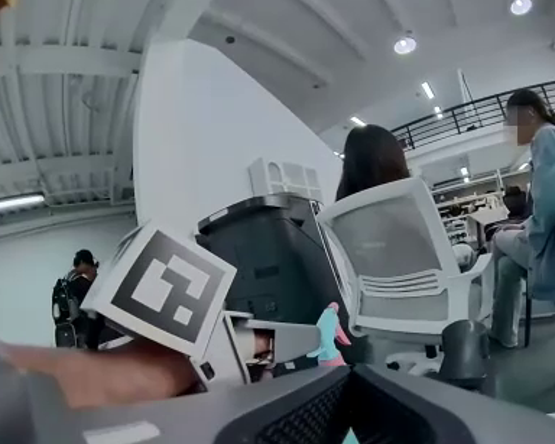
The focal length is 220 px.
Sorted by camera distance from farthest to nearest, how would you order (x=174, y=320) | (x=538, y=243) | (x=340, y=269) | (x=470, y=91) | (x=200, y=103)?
(x=470, y=91), (x=200, y=103), (x=340, y=269), (x=538, y=243), (x=174, y=320)

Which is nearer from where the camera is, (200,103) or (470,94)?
(200,103)

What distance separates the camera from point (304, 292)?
90.2 cm

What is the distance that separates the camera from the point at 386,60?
187.03 inches

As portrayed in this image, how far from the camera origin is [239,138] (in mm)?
2696

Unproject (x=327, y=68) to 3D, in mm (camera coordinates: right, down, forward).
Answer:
(1114, -4402, 5700)

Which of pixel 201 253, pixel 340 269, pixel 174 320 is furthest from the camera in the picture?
pixel 340 269

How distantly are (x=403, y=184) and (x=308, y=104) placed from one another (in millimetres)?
7353

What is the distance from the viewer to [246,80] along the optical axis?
3.10 meters

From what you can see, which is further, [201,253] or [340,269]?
[340,269]

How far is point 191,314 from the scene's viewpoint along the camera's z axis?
0.400ft

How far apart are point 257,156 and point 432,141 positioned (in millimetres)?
4101

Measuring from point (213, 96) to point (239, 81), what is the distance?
0.62 m

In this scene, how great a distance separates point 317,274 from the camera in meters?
0.98

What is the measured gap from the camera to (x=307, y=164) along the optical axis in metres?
3.52

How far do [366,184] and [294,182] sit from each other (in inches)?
87.75

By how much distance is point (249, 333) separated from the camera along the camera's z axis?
15.3 centimetres

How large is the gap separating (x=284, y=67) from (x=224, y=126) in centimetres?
425.6

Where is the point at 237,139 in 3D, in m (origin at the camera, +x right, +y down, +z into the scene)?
(-0.492, -0.967, 2.682)

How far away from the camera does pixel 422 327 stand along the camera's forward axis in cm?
49.8

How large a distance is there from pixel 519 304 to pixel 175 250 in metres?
1.30

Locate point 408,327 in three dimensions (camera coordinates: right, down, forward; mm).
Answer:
(388, 324, 534)

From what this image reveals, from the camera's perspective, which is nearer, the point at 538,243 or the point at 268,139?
the point at 538,243
